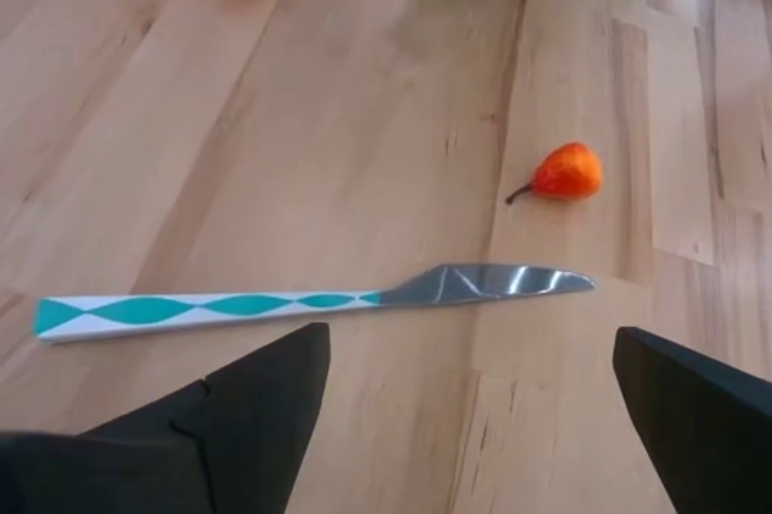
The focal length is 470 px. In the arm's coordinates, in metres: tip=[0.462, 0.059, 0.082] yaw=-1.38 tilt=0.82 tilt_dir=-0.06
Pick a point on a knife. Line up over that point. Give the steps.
Knife: at (74, 317)
Going straight down, the gripper lands at: (403, 398)
Error right in the image: about -0.119 m
Error up in the image: about 0.020 m
Image right, in the arm's axes = (cos(yaw), sin(yaw)) = (cos(-1.38), sin(-1.38)) = (0.190, -0.982)
Image up, in the arm's axes = (-sin(yaw), cos(yaw)) = (0.982, 0.190)
Move = error right * image right + error up * image up = -0.119 * (0.190, -0.982) + 0.020 * (0.982, 0.190) = (-0.003, 0.121) m
Target = tip + move = (0.462, 0.059) + (-0.003, 0.121) = (0.459, 0.180) m
Length of the move = sqrt((-0.003)^2 + 0.121^2) = 0.121 m
Already lined up (within 0.02 m)? 0.121 >= 0.02, so no
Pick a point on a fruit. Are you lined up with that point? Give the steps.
Fruit: at (571, 174)
Going straight down, the gripper lands at: (403, 398)
Error right in the image: about 0.077 m
Error up in the image: about 0.108 m
Image right, in the arm's axes = (cos(yaw), sin(yaw)) = (cos(-1.38), sin(-1.38)) = (0.190, -0.982)
Image up, in the arm's axes = (-sin(yaw), cos(yaw)) = (0.982, 0.190)
Move = error right * image right + error up * image up = 0.077 * (0.190, -0.982) + 0.108 * (0.982, 0.190) = (0.121, -0.055) m
Target = tip + move = (0.462, 0.059) + (0.121, -0.055) = (0.583, 0.004) m
Length of the move = sqrt(0.121^2 + (-0.055)^2) = 0.133 m
Lined up (within 0.02 m)? 0.133 >= 0.02, so no
